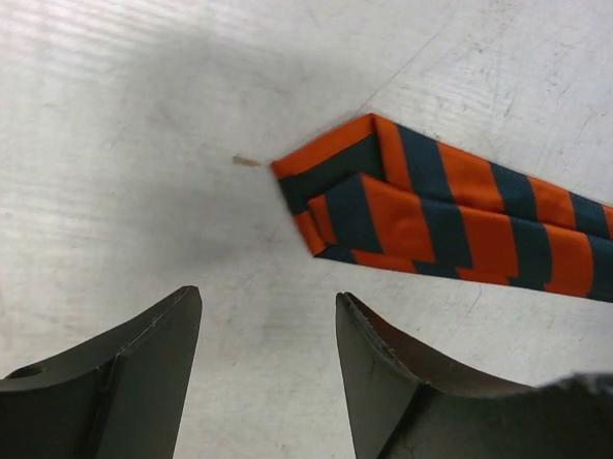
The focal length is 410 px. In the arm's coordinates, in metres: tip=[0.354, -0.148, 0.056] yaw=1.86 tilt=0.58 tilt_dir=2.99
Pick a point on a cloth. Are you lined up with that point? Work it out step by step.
Cloth: pixel (381, 195)
Going straight down, the gripper lands at: (245, 257)
Gap right in the picture ≈ 0.060 m
Gap up in the picture ≈ 0.028 m
Picture right, in the arm's axes = (cos(yaw), sin(yaw)) = (cos(1.86), sin(1.86)) = (-0.285, 0.958)
Picture up, in the arm's axes = (-sin(yaw), cos(yaw)) = (-0.958, -0.285)
Move = gap right × picture right + gap up × picture up = 0.060 × (-0.285, 0.958) + 0.028 × (-0.958, -0.285) = (-0.044, 0.049) m
Goal = tip + move = (0.354, -0.148) + (-0.044, 0.049) = (0.310, -0.099) m
Length of the move = √((-0.044)² + 0.049²) = 0.066 m
Lined up (within 0.02 m)? 0.066 ≥ 0.02, so no
